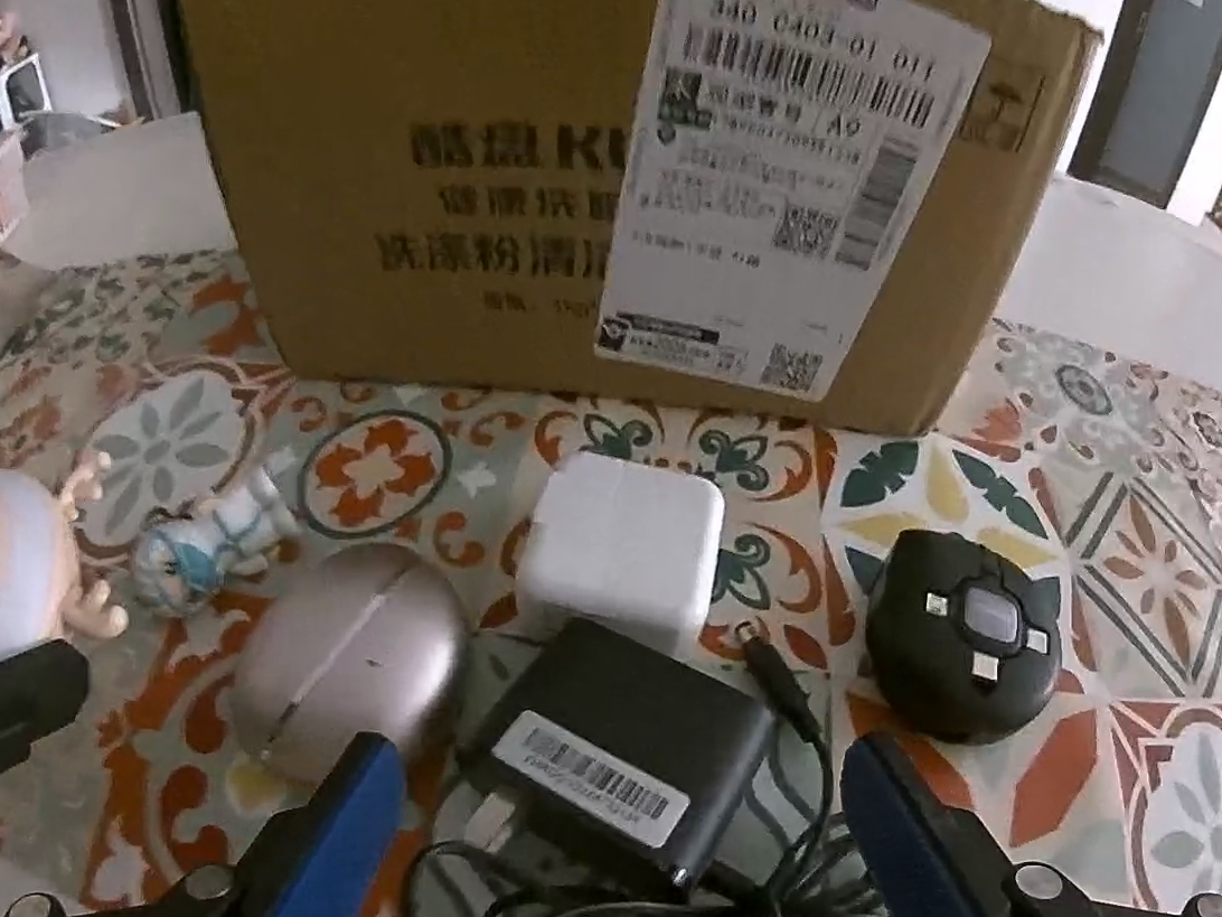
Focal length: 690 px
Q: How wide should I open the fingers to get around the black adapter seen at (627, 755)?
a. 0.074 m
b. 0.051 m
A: b. 0.051 m
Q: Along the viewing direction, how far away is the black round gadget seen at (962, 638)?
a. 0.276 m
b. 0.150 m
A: b. 0.150 m
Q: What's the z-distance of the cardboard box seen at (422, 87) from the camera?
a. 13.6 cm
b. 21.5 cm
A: a. 13.6 cm
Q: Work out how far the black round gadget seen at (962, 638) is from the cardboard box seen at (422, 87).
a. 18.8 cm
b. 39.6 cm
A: a. 18.8 cm
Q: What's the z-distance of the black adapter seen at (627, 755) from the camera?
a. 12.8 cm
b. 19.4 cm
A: a. 12.8 cm
